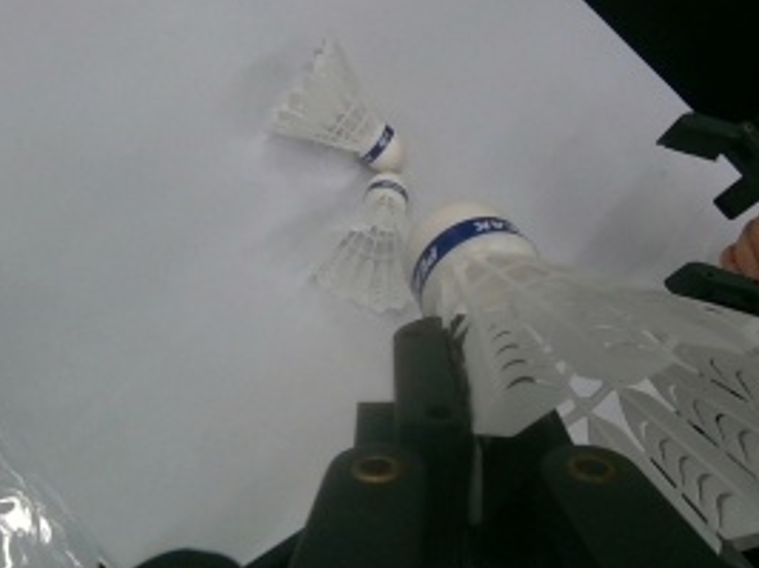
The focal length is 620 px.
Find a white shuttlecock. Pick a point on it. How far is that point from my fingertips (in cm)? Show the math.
Where the fingertips would meet: at (441, 372), depth ~ 11.4 cm
White shuttlecock: at (323, 112), depth ~ 34.3 cm
Forward = object depth - fingertip depth = 34.3 - 11.4 = 22.9 cm
Right of the fingertips ~ -4.5 cm
Down from the fingertips ~ -12.9 cm
Total distance = sqrt(forward**2 + right**2 + down**2) = sqrt(22.9**2 + (-4.5)**2 + (-12.9)**2) = 26.7 cm
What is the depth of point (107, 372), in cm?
29.5
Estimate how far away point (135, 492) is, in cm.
28.3
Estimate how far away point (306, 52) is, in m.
0.398
